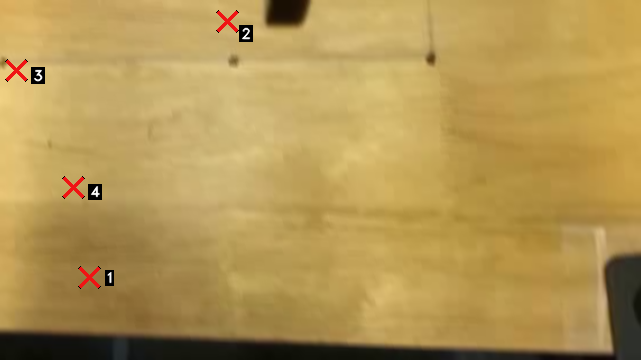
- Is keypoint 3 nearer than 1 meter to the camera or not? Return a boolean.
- true
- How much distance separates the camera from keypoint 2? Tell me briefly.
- 0.451 meters from the camera.
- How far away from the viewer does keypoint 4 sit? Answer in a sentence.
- That's 0.435 meters.
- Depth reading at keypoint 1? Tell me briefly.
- Close to 0.427 meters.
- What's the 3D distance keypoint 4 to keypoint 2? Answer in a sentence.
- It's about 0.122 meters.
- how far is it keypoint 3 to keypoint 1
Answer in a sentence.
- That's roughly 0.121 meters.
